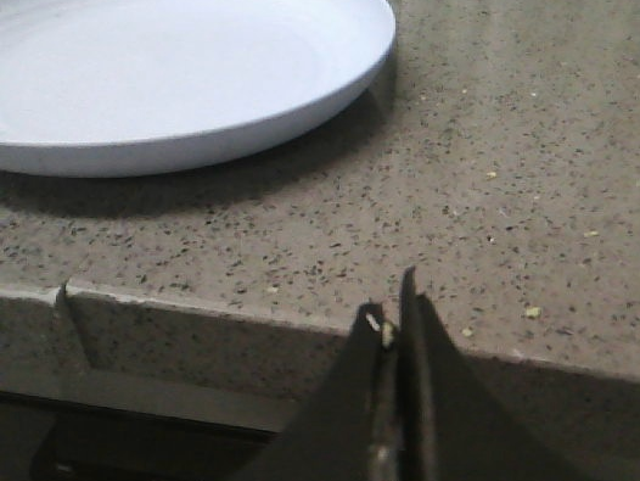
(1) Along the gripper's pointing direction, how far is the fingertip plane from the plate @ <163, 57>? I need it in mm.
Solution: Roughly 205 mm ahead of the tips.
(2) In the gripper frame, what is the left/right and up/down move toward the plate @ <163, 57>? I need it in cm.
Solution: The gripper should go 11.5 cm to the left and 2.4 cm up.
